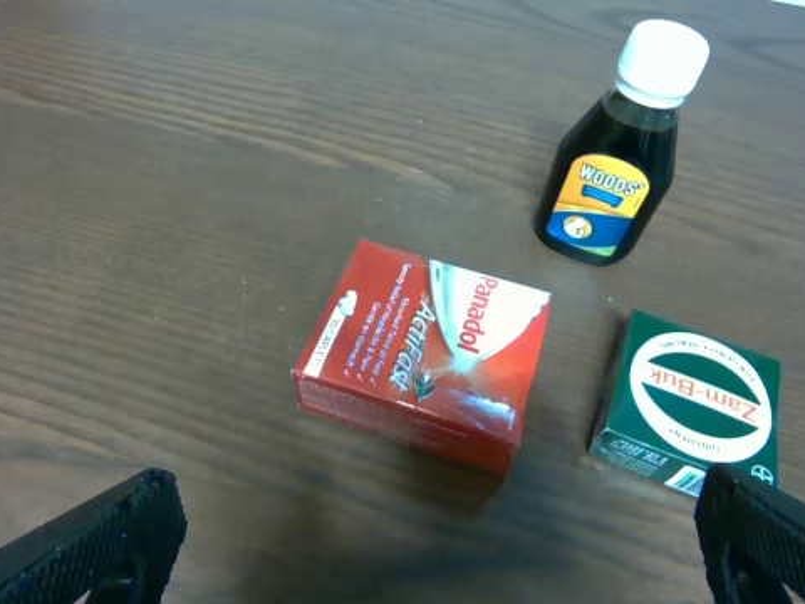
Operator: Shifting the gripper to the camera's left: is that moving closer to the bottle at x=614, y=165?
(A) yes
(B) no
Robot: (B) no
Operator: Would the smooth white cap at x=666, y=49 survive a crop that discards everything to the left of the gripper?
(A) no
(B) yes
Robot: (B) yes
